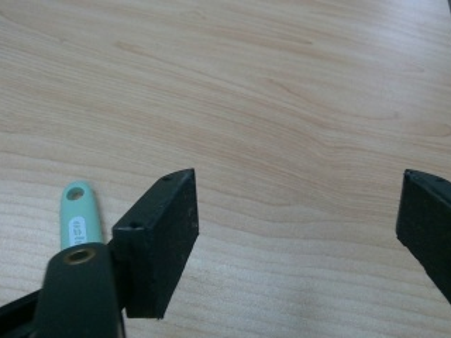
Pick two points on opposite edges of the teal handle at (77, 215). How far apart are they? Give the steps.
Physical size ~ 1.6 cm
Opposite edges: (61, 215), (97, 215)
Size in the image = 97 - 61 = 36 px
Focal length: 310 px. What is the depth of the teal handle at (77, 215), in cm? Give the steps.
Distance from the camera = focal length * physical size / size in the image = 310 * 1.6 / 36 = 13.8 cm
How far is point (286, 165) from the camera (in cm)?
18.9
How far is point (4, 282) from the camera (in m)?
0.134
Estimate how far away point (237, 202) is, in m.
0.171
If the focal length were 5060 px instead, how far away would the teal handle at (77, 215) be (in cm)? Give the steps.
Distance from the camera = focal length * physical size / size in the image = 5060 * 1.6 / 36 = 224.9 cm
